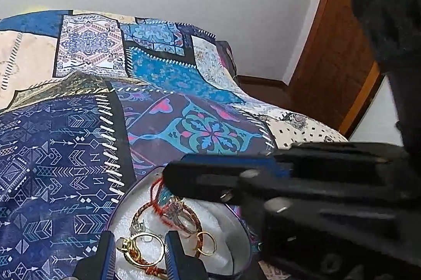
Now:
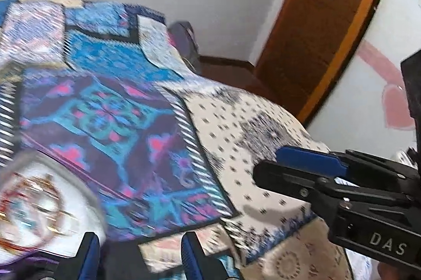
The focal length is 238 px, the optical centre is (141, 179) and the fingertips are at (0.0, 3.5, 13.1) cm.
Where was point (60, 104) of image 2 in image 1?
[165, 122]
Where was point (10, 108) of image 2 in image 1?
[111, 120]
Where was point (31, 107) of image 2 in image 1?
[134, 122]
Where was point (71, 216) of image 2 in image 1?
[209, 236]
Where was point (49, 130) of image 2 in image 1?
[158, 148]
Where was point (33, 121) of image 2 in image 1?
[140, 137]
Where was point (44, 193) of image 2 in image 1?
[179, 213]
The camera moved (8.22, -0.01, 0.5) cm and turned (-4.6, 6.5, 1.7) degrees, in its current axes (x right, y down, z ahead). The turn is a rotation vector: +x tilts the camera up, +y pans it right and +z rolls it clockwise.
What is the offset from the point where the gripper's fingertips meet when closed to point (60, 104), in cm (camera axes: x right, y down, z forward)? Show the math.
Match in image 1: (165, 122)
Lens distortion: too large to triangulate
Depth ≈ 23.9 cm
Right of the camera ≈ -8.8 cm
Down from the camera ≈ -8.1 cm
Offset = (right, down, depth) − fingertips = (-8.8, -8.1, 23.9) − (0.0, 3.5, 13.1) = (-8.8, -11.6, 10.8) cm
Between the fingers? no
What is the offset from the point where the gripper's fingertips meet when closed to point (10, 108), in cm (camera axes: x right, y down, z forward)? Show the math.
Match in image 1: (111, 120)
Lens distortion: too large to triangulate
Depth ≈ 22.1 cm
Right of the camera ≈ -14.1 cm
Down from the camera ≈ -7.6 cm
Offset = (right, down, depth) − fingertips = (-14.1, -7.6, 22.1) − (0.0, 3.5, 13.1) = (-14.1, -11.1, 9.0) cm
Between the fingers? no
